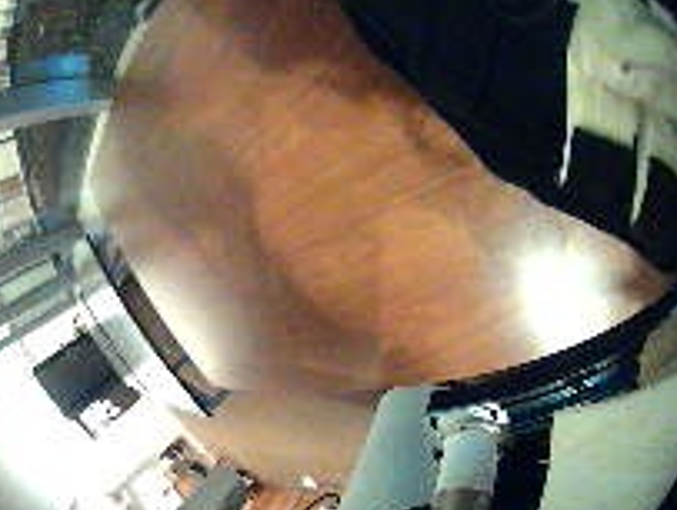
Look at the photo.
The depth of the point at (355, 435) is 1.790 m.
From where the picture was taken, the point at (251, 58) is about 0.192 m away.
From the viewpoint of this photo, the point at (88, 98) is 0.487 m away.
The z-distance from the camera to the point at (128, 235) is 0.402 m.
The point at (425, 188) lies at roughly 0.202 m from the camera.
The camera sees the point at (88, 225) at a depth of 1.106 m.
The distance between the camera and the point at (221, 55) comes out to 0.197 m.
